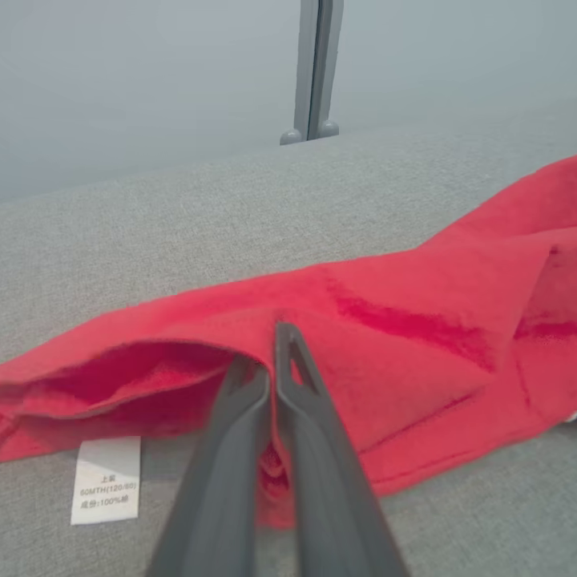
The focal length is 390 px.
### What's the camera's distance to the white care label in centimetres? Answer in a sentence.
The camera sees the white care label at a depth of 15.8 cm.

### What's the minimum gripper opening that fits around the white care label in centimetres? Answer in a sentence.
The true width of the white care label is 2.7 cm.

